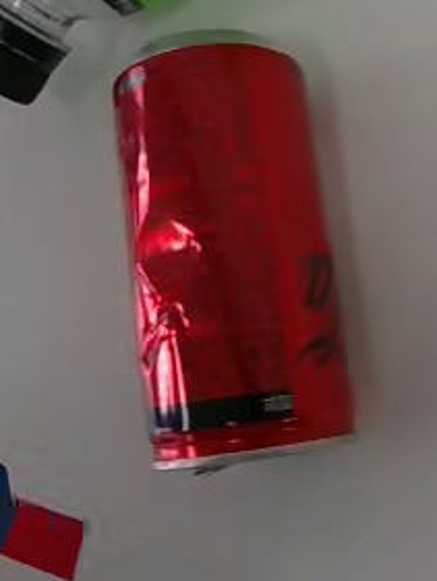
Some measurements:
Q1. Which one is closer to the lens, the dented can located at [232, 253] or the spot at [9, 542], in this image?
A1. The dented can located at [232, 253].

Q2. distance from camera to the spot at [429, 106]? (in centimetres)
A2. 22.2 centimetres.

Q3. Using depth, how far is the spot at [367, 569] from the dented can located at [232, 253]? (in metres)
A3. 0.098 metres.

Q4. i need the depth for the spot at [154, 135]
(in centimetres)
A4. 19.9 centimetres.

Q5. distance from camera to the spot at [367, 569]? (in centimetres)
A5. 22.3 centimetres.

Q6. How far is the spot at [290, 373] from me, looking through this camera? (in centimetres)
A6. 18.7 centimetres.

